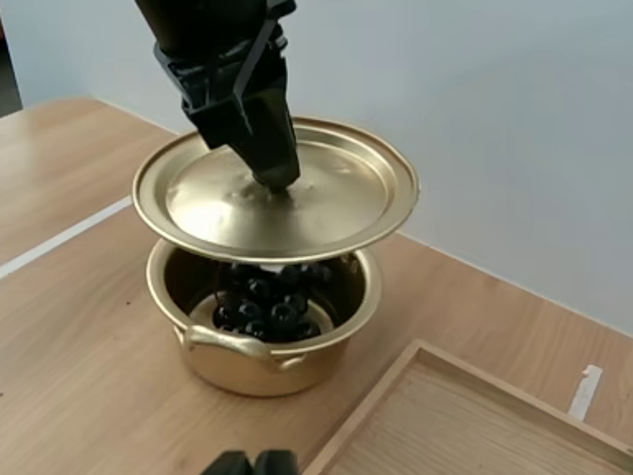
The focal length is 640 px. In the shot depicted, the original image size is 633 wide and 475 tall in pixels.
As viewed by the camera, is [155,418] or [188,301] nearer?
[155,418]

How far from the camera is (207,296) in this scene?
50.9 centimetres

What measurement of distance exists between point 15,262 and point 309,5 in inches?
13.20

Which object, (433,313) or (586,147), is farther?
(433,313)

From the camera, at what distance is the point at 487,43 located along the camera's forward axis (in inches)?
19.97

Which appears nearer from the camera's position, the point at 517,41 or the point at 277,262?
the point at 277,262

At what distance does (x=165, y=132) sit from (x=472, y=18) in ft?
1.26

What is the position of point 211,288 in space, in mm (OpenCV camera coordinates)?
(-84, 41, 510)

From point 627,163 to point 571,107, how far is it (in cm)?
6.0

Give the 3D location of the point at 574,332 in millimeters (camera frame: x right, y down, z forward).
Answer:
(225, 83, 543)

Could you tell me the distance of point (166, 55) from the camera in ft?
1.04

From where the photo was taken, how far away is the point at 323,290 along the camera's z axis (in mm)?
499

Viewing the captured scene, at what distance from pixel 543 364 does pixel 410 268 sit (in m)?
0.15

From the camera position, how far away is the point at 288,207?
0.39m

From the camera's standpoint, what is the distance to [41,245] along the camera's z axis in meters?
0.56

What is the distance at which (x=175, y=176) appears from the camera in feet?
1.34

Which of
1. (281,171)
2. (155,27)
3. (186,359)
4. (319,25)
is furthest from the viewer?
(319,25)

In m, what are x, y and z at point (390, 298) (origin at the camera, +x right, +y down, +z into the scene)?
(0.065, 0.054, 0.554)

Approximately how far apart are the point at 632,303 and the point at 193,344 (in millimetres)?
377

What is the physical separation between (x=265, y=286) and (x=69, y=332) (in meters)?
0.16

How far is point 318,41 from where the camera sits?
59.1 centimetres

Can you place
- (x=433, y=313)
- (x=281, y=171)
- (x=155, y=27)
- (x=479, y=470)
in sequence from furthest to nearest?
(x=433, y=313)
(x=479, y=470)
(x=281, y=171)
(x=155, y=27)

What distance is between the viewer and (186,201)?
0.39 metres
